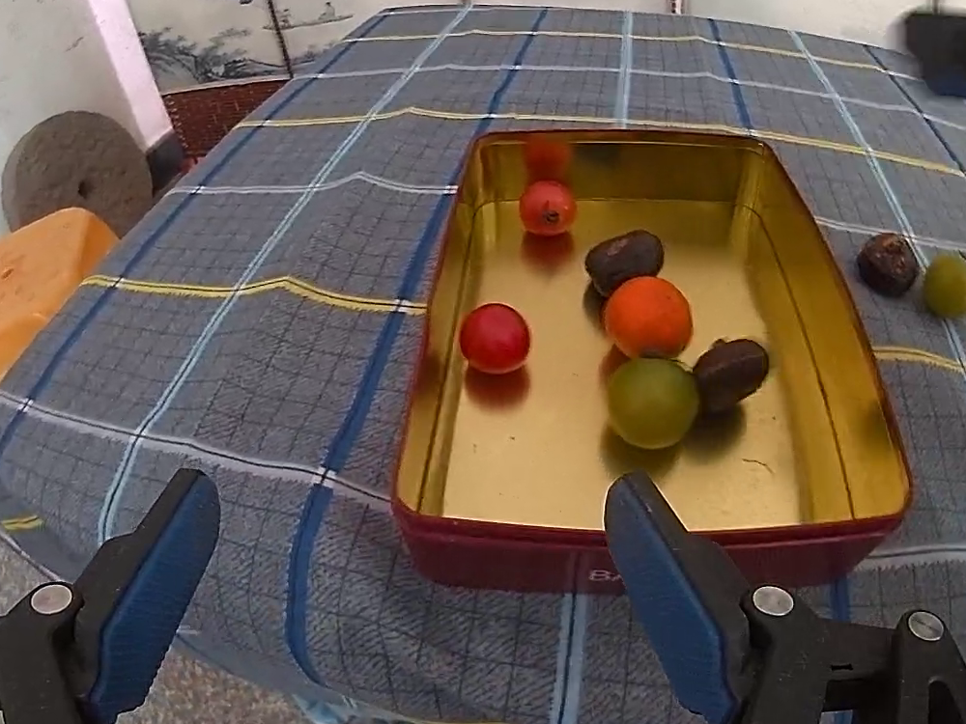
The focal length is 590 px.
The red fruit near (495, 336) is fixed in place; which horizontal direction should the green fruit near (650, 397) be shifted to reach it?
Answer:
Left
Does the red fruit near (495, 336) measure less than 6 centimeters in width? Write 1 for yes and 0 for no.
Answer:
1
